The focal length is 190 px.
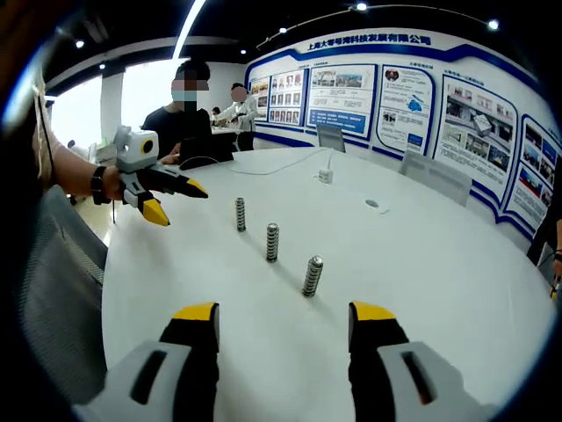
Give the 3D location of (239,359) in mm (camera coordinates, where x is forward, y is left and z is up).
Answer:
(132, 42, -131)

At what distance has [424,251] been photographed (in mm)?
289

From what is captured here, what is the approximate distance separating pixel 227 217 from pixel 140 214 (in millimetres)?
214

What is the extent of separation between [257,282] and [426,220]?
0.474 metres

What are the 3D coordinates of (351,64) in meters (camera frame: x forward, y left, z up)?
(1.690, -0.882, 2.003)

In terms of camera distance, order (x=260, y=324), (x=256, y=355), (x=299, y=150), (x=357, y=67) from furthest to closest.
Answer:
(x=357, y=67) → (x=299, y=150) → (x=260, y=324) → (x=256, y=355)

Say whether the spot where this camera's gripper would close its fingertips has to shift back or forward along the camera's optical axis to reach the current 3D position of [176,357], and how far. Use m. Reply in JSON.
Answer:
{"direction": "back", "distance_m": 0.079}

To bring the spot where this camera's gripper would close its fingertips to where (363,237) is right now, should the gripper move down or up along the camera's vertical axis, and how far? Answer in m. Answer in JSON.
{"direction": "up", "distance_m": 0.024}

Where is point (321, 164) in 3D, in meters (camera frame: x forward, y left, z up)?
(0.754, -0.159, 0.223)

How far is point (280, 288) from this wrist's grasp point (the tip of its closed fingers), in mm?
92

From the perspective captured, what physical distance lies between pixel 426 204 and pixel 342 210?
0.391 metres

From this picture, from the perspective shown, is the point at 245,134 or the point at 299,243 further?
the point at 245,134

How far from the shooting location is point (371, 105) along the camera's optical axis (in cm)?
176.1

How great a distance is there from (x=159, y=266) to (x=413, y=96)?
2.336 meters

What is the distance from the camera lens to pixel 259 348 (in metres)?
0.145

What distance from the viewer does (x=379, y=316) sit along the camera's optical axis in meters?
0.076

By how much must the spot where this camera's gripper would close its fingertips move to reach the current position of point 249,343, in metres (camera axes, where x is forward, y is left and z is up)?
(0.023, 0.038, -0.061)

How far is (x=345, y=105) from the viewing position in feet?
6.703

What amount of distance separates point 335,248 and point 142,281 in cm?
29.5

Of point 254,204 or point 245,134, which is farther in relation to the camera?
point 245,134

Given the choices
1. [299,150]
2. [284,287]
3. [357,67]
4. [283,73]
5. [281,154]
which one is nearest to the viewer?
[284,287]

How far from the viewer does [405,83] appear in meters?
1.297

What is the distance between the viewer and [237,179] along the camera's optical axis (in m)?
0.525

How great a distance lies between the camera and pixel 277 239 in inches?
9.40

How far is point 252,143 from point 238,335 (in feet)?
8.552

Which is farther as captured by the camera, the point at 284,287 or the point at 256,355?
the point at 284,287

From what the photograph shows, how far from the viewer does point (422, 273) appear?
9.31 inches
